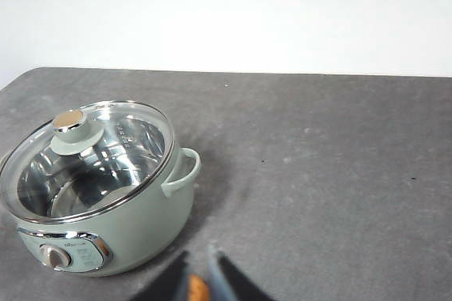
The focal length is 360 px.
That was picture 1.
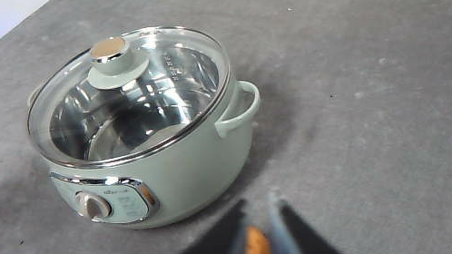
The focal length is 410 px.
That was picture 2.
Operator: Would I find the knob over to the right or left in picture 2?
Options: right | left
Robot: left
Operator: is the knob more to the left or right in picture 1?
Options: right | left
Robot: left
